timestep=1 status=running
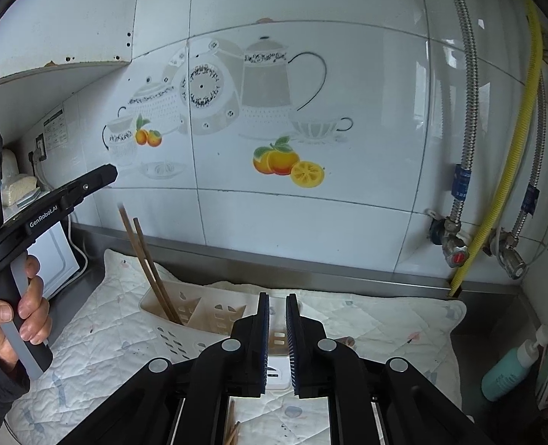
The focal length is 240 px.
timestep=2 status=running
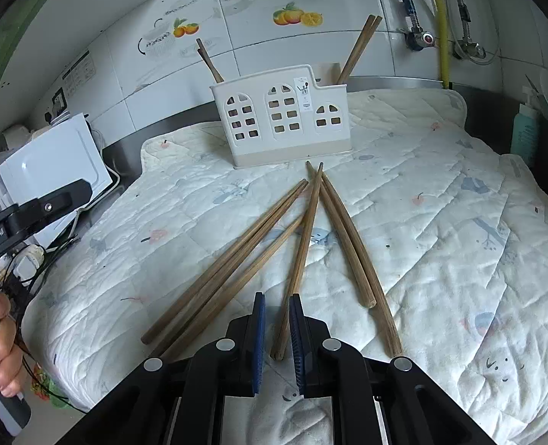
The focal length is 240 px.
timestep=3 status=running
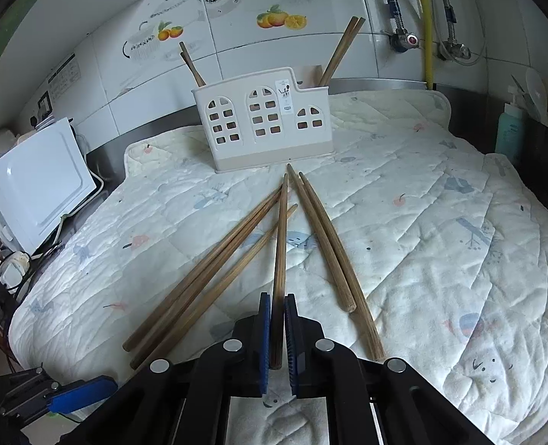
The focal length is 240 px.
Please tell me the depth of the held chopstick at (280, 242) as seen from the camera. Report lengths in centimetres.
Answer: 18.5 cm
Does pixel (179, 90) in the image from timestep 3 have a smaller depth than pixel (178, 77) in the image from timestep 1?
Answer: No
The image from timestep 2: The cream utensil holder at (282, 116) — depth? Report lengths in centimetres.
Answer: 31.2 cm
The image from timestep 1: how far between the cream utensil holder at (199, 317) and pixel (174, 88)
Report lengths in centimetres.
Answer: 33.3 cm
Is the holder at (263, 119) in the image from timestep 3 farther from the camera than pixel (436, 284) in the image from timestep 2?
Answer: Yes
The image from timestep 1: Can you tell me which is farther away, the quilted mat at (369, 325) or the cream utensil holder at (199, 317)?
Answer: The quilted mat
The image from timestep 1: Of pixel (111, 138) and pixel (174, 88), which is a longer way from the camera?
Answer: Pixel (111, 138)
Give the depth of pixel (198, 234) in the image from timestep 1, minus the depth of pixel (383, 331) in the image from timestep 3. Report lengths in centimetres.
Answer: 29.6 cm
